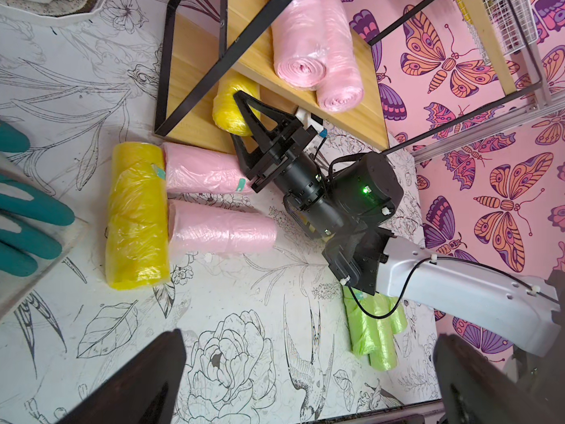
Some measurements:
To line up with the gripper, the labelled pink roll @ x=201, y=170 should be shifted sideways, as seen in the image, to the right.
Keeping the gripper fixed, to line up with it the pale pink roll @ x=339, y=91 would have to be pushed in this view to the left.
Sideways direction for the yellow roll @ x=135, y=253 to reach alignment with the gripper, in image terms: right.
